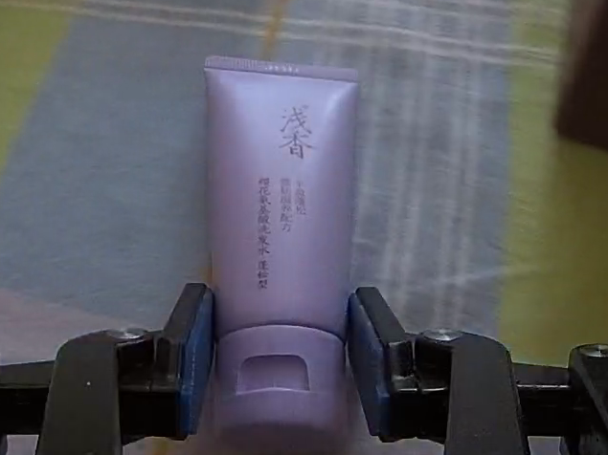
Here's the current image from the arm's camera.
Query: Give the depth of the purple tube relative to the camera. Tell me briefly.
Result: Maybe 137 mm.
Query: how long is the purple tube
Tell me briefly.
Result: Roughly 76 mm.
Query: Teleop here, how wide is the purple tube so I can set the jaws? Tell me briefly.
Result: Around 26 mm across.
